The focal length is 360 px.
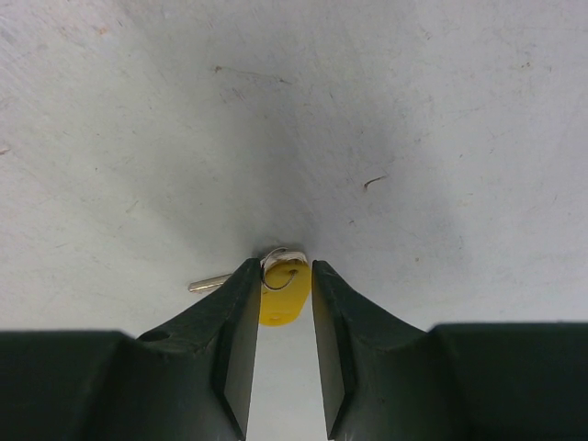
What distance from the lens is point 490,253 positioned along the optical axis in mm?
169

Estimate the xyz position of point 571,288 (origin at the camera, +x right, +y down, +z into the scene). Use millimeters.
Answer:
(159, 39, 203)

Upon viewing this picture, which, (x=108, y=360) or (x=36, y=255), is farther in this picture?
(x=36, y=255)

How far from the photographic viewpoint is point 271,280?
0.152 m

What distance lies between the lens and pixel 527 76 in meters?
0.110

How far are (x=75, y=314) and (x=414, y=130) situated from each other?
0.160m

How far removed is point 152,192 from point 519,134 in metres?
0.127

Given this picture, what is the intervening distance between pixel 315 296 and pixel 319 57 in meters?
0.081

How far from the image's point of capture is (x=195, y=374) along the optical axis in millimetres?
49

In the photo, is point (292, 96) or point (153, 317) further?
point (153, 317)

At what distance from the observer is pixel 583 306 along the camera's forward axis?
8.64 inches

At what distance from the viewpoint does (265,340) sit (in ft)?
0.646

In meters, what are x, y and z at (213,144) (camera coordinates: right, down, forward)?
(-0.024, -0.023, 0.112)

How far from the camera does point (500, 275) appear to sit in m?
0.183

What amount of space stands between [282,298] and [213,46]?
0.349 ft

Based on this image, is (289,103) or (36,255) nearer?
(289,103)

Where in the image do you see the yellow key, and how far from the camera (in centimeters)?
(280, 308), 16.7 centimeters

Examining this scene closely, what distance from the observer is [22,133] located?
0.101m
